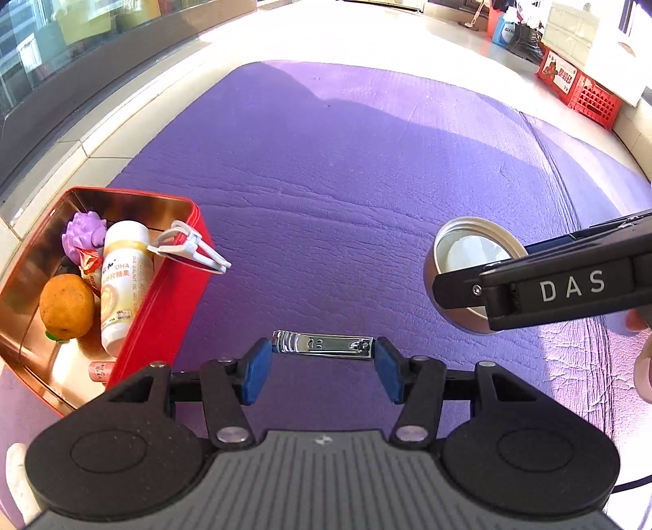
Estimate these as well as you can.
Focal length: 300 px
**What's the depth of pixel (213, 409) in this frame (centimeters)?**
about 6.9 cm

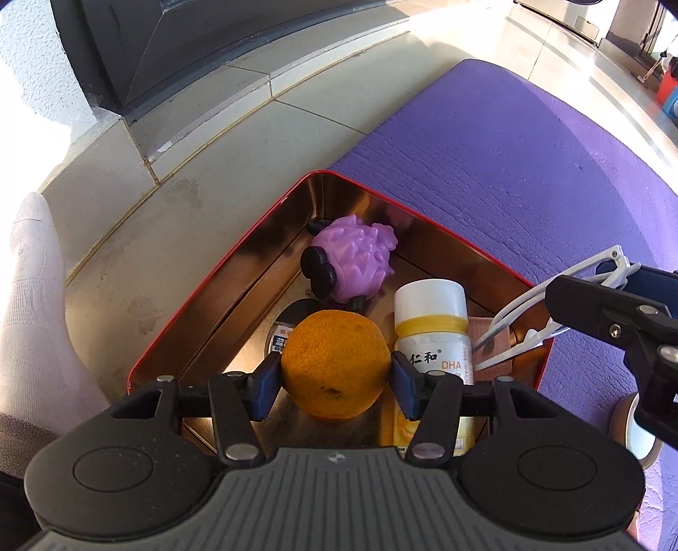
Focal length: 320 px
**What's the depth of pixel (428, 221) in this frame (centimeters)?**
about 18.1 cm

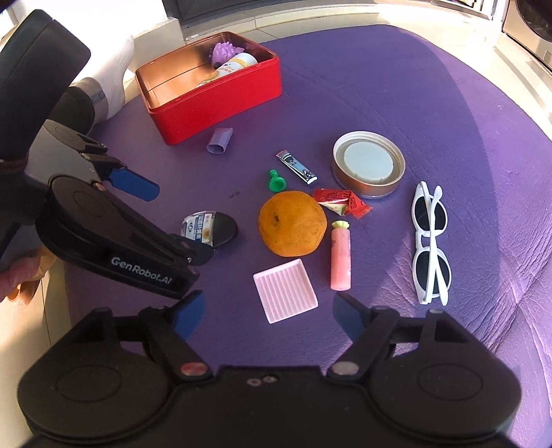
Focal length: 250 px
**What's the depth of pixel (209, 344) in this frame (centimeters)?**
about 19.9 cm

